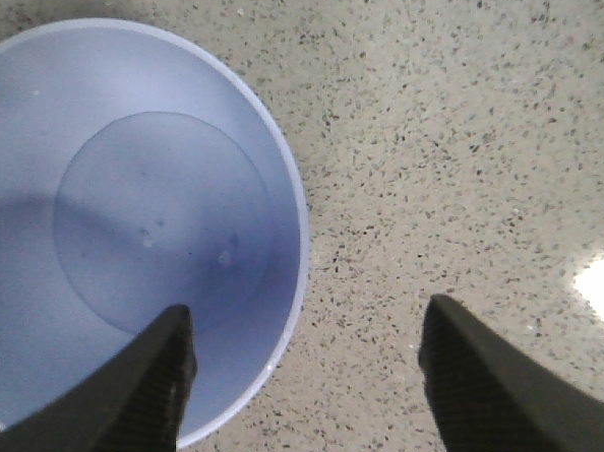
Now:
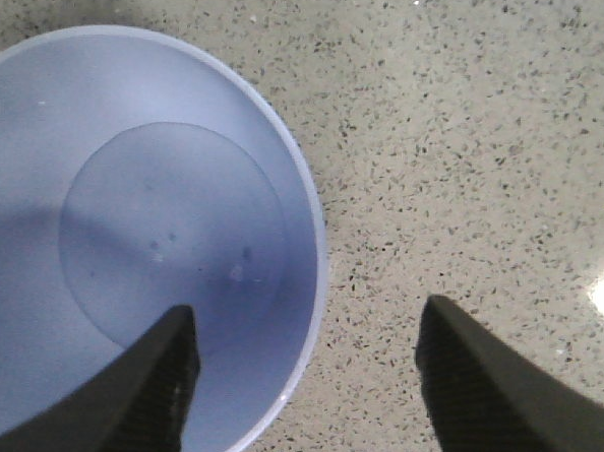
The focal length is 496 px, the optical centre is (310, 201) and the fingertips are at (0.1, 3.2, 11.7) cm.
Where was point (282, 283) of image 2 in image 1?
[268, 266]
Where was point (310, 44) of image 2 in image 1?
[295, 36]
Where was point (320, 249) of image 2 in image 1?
[304, 234]
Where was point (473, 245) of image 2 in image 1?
[449, 228]
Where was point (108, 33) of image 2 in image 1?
[99, 25]
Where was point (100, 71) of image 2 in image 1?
[92, 63]
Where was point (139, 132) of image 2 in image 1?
[131, 121]
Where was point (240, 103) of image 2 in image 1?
[228, 93]
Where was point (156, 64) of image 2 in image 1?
[148, 55]
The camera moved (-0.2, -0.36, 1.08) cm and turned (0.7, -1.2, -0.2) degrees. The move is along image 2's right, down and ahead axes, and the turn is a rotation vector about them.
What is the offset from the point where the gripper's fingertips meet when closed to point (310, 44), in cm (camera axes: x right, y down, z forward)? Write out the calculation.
Match in image 1: (295, 36)
Lens distortion: small
Without the rotation = (295, 36) rotated by (-0.7, 1.2, 0.2) degrees = (306, 43)
Parallax in x = 306 − 310 = -4 px, too small to triangulate
Depth ≈ 22.1 cm
Right of the camera = (x − centre x) × depth ÷ focal length = (310 − 310) × 22.1 ÷ 496 = 0.0 cm
Down from the camera = (y − centre y) × depth ÷ focal length = (44 − 201) × 22.1 ÷ 496 = -7.0 cm
From the fingertips = (right, down, depth) − fingertips = (0.0, -7.0, 22.1) − (0.1, 3.2, 11.7) = (-0.1, -10.2, 10.4) cm
Would the fingertips close on that exact spot? no
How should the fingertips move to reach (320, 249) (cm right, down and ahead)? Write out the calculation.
Match in image 1: (304, 234)
Lens distortion: small
Without the rotation = (304, 234) rotated by (-0.7, 1.2, 0.2) degrees = (314, 240)
Parallax in y = 240 − 249 = -9 px, too small to triangulate
Depth ≈ 15.2 cm
Right of the camera = (x − centre x) × depth ÷ focal length = (320 − 310) × 15.2 ÷ 496 = 0.3 cm
Down from the camera = (y − centre y) × depth ÷ focal length = (249 − 201) × 15.2 ÷ 496 = 1.5 cm
From the fingertips = (right, down, depth) − fingertips = (0.3, 1.5, 15.2) − (0.1, 3.2, 11.7) = (0.2, -1.7, 3.5) cm
Would the fingertips close on that exact spot? no
